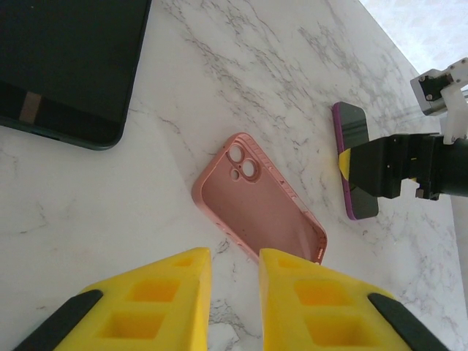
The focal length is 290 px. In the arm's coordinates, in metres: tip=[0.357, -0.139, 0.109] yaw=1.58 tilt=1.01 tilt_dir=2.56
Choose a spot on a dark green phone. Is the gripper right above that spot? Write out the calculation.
Dark green phone: at (66, 66)
Spot straight below the gripper: (125, 256)
Gap right in the picture ~ -0.048 m
Gap up in the picture ~ 0.100 m
Picture right, in the arm's axes = (cos(yaw), sin(yaw)) = (cos(1.58), sin(1.58)) = (-0.009, 1.000)
Picture up, in the arm's axes = (-sin(yaw), cos(yaw)) = (-1.000, -0.009)
Move = gap right * picture right + gap up * picture up = -0.048 * (-0.009, 1.000) + 0.100 * (-1.000, -0.009) = (-0.100, -0.049) m
New position = tip + move = (0.357, -0.139) + (-0.100, -0.049) = (0.257, -0.188) m
Length of the move = sqrt((-0.100)**2 + (-0.049)**2) = 0.111 m
Lined up (within 0.02 m)? 0.111 >= 0.02, so no
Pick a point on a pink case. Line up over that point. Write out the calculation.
Pink case: at (259, 201)
Spot straight below the gripper: (125, 256)
Gap right in the picture ~ 0.109 m
Gap up in the picture ~ 0.045 m
Picture right, in the arm's axes = (cos(yaw), sin(yaw)) = (cos(1.58), sin(1.58)) = (-0.009, 1.000)
Picture up, in the arm's axes = (-sin(yaw), cos(yaw)) = (-1.000, -0.009)
Move = gap right * picture right + gap up * picture up = 0.109 * (-0.009, 1.000) + 0.045 * (-1.000, -0.009) = (-0.046, 0.109) m
New position = tip + move = (0.357, -0.139) + (-0.046, 0.109) = (0.311, -0.030) m
Length of the move = sqrt((-0.046)**2 + 0.109**2) = 0.118 m
Lined up already (within 0.02 m)? 0.118 >= 0.02, so no
